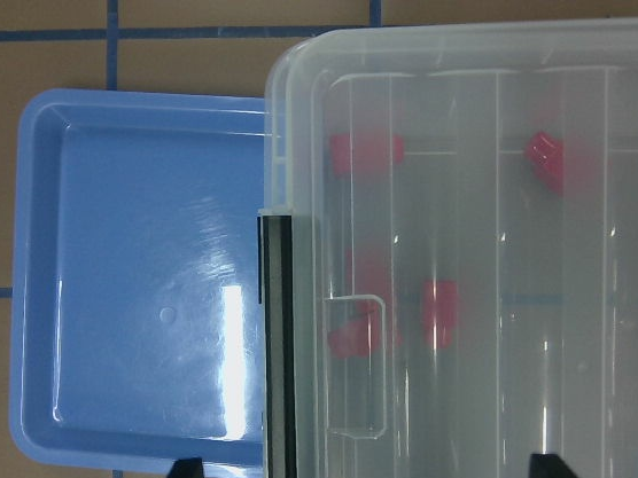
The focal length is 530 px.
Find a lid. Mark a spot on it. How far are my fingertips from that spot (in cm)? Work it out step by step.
Where the fingertips would meet: at (363, 467), depth ≈ 16.0 cm
Lid: at (137, 354), depth ≈ 49.4 cm
Forward = object depth - fingertip depth = 49.4 - 16.0 = 33.4 cm
Right of the fingertips ≈ -18.4 cm
Down from the fingertips ≈ 1.5 cm
Straight-line distance = √(forward² + right² + down²) = √(33.4² + (-18.4)² + 1.5²) = 38.2 cm
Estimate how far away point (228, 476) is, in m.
0.472
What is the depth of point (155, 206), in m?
0.487
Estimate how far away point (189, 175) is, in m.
0.485
